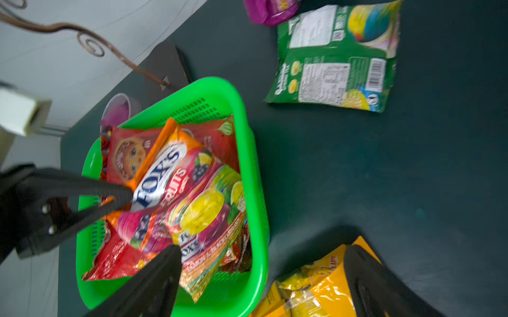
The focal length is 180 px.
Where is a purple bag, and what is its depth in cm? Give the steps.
Pixel: (268, 12)
Edges: (247, 13), (295, 13)
Span in pixels = 295 - 247 = 48 px
Physical span ≈ 7.8 cm
Depth = focal length · physical span / span in pixels = 180 · 7.8 / 48 = 29.2 cm
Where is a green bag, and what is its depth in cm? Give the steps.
Pixel: (337, 43)
Edges: (278, 46), (395, 56)
Span in pixels = √((395 - 278)² + (56 - 46)²) = 117 px
Physical span ≈ 15.5 cm
Depth = focal length · physical span / span in pixels = 180 · 15.5 / 117 = 23.8 cm
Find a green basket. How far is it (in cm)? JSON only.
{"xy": [209, 99], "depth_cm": 25.8}
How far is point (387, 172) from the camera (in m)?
0.216
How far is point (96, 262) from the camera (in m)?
0.259
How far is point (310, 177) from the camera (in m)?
0.255
